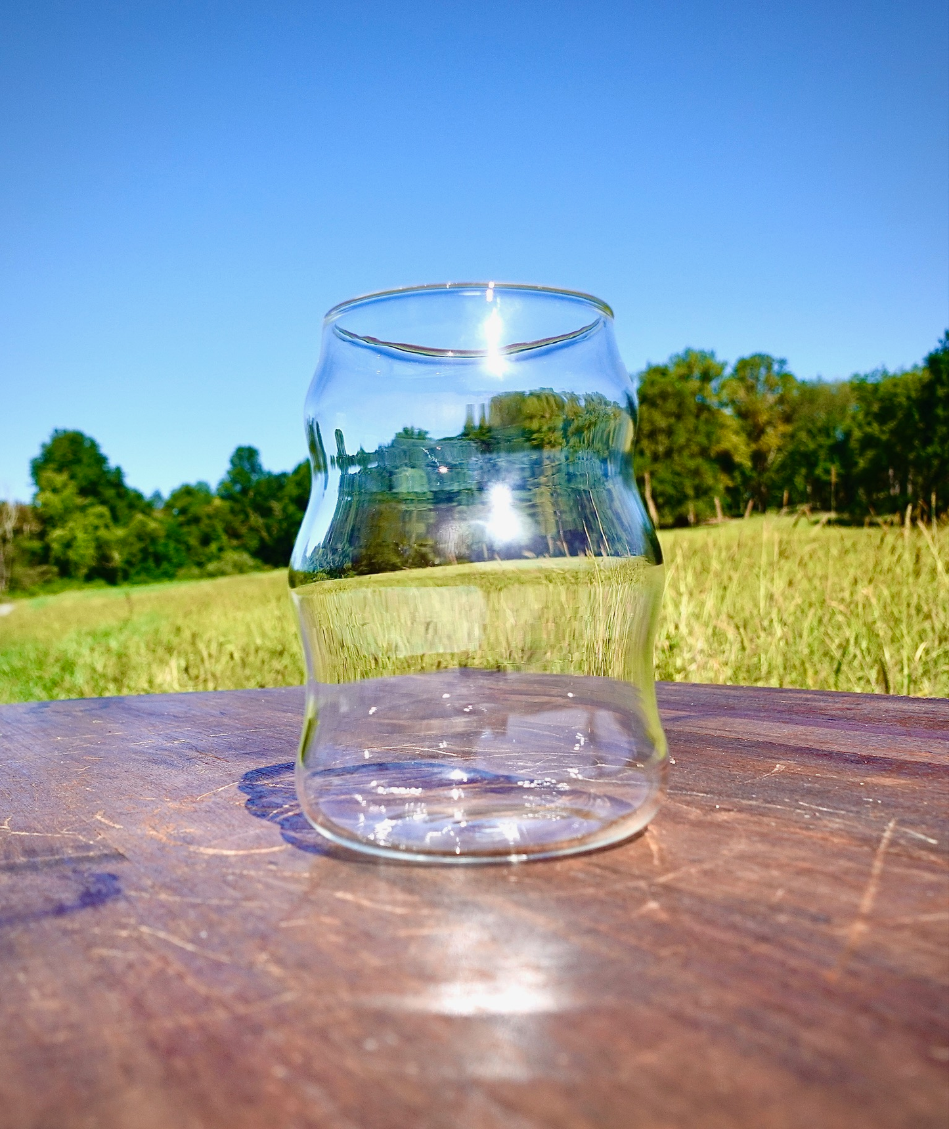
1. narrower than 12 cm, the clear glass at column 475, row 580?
Yes
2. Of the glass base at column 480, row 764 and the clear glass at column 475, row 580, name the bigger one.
clear glass
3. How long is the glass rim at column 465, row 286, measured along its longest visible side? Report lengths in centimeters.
6.0
